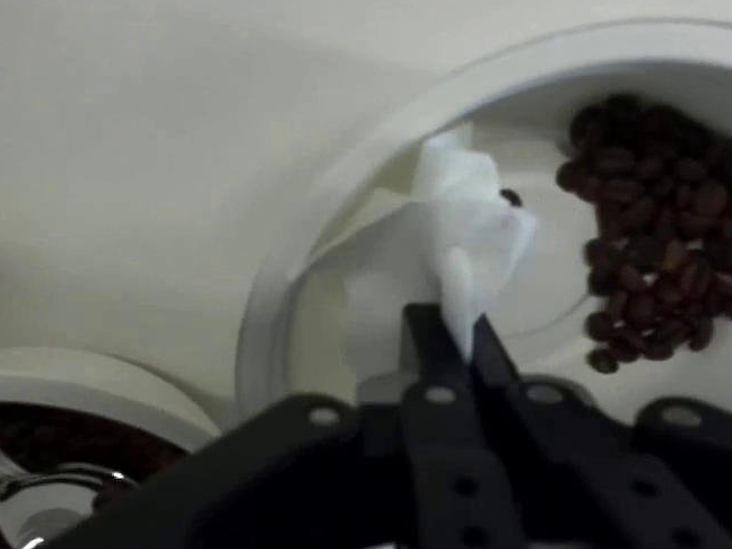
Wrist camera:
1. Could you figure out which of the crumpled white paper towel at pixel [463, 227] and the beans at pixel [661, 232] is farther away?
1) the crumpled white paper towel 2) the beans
2) the beans
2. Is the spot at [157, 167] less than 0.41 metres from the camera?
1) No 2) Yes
2) Yes
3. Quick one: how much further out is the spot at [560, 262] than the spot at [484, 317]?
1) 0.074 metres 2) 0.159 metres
1) 0.074 metres
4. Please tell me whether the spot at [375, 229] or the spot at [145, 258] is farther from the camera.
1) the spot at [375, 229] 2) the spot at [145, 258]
2) the spot at [145, 258]
